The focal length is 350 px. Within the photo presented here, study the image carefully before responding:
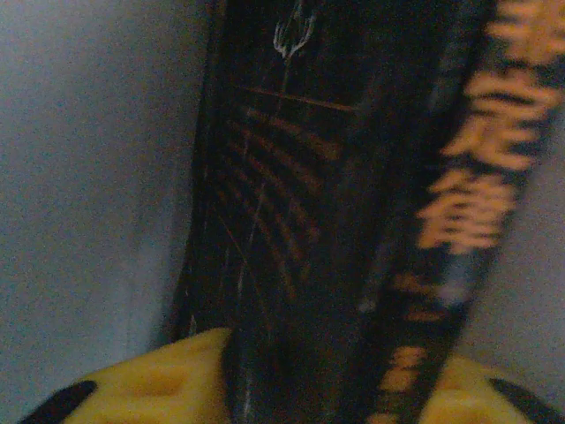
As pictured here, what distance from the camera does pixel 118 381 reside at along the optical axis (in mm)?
64

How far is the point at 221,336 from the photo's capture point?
0.081 meters

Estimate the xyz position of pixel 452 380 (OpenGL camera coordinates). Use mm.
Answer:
(31, -30, -62)

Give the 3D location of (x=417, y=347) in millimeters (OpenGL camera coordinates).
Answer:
(20, -20, -52)

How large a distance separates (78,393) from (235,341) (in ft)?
0.115

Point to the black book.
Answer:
(300, 222)

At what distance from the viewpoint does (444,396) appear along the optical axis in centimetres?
5.8

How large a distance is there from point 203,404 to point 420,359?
0.037 metres

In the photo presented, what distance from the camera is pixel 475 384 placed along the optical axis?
0.060 m

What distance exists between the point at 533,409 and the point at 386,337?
0.026m

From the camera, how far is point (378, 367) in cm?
5.4

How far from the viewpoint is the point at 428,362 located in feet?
0.174

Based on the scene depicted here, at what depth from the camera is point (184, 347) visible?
77 mm

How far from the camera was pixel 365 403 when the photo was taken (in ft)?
0.183

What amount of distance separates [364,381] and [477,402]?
1.9 centimetres
